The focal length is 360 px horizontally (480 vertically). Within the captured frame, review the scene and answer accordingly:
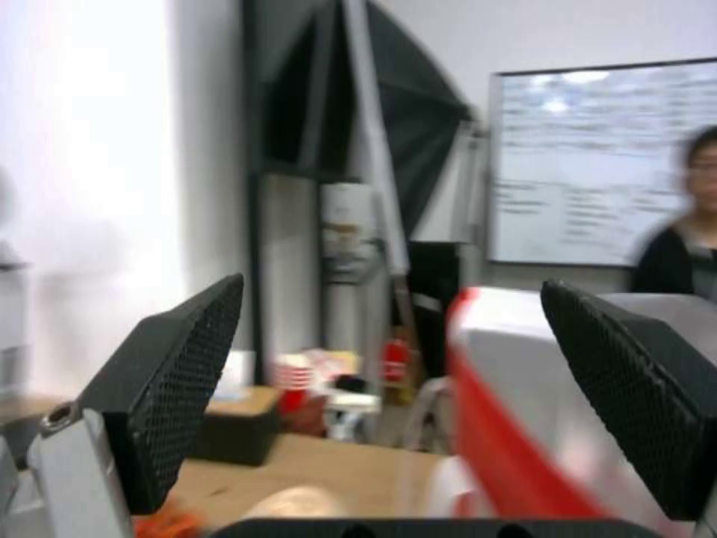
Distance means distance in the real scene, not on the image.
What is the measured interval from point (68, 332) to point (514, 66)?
2529mm

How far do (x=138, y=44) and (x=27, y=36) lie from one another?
11.34 inches

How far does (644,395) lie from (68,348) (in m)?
1.09

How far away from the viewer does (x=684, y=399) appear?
0.07 metres

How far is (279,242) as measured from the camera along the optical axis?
1012mm

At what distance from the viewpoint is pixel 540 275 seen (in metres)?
2.49

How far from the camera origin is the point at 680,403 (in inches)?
2.76

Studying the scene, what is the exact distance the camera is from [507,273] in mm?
2535

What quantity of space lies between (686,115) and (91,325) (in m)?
2.93

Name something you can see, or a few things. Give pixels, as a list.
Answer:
- red-and-white takeout bag [523,418]

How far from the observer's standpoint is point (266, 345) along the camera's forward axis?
36.12 inches

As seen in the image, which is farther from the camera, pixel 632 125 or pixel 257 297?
pixel 632 125

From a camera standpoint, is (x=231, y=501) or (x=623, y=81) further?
(x=623, y=81)

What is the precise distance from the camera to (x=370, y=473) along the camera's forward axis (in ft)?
2.13

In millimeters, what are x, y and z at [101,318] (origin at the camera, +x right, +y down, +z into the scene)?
(-595, 86, 827)

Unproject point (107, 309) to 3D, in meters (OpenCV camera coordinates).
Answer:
(-0.578, 0.070, 0.820)

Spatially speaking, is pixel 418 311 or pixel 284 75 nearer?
pixel 284 75

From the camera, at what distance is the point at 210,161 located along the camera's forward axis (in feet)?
2.72
